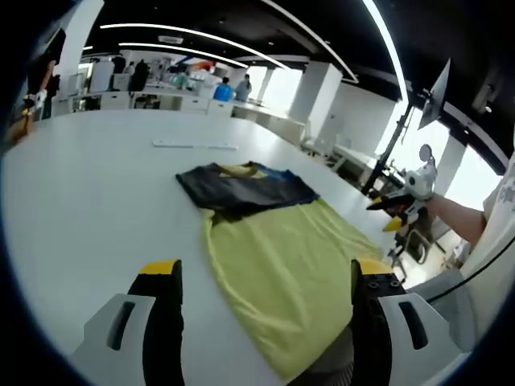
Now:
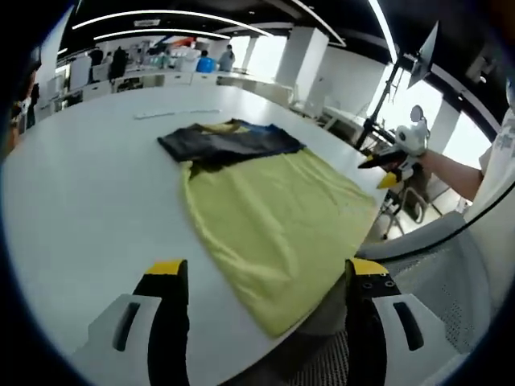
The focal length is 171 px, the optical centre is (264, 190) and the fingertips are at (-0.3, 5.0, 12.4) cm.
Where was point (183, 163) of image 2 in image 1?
[204, 211]
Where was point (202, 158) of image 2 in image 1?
[224, 208]
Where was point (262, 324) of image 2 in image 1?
[277, 370]
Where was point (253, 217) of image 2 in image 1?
[271, 272]
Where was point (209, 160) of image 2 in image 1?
[230, 210]
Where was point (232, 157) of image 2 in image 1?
[252, 208]
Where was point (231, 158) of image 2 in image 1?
[250, 209]
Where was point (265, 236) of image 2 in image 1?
[281, 292]
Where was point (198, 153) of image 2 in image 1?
[219, 201]
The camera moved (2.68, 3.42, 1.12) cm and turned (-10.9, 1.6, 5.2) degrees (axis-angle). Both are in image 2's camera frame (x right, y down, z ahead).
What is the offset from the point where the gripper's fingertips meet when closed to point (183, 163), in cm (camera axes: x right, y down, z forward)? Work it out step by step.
Match in image 1: (204, 211)
Lens distortion: too large to triangulate
Depth ≈ 24.3 cm
Right of the camera ≈ -12.8 cm
Down from the camera ≈ -4.3 cm
From the fingertips = (right, down, depth) - fingertips = (-12.8, -4.3, 24.3) - (-0.3, 5.0, 12.4) = (-12.5, -9.3, 11.9) cm
Between the fingers? no
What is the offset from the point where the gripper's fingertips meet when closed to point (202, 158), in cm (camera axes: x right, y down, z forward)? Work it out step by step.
Match in image 1: (224, 208)
Lens distortion: too large to triangulate
Depth ≈ 25.1 cm
Right of the camera ≈ -9.7 cm
Down from the camera ≈ -5.0 cm
From the fingertips = (right, down, depth) - fingertips = (-9.7, -5.0, 25.1) - (-0.3, 5.0, 12.4) = (-9.4, -10.0, 12.7) cm
Between the fingers? no
